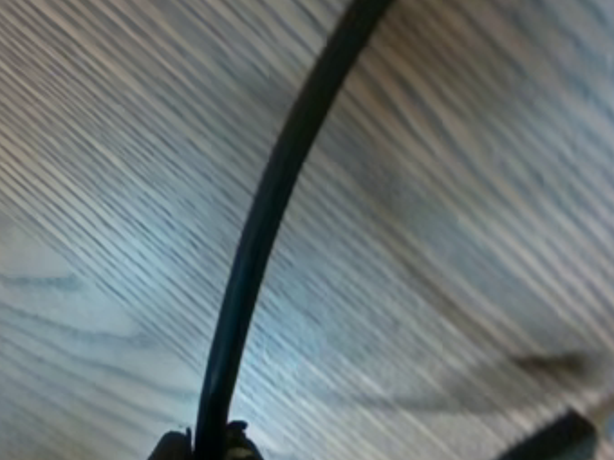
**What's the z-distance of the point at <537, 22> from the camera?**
Estimated at 139 millimetres.

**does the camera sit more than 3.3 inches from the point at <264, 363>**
yes

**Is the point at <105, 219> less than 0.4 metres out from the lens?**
yes

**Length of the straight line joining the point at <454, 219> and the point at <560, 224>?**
It's about 24 millimetres.

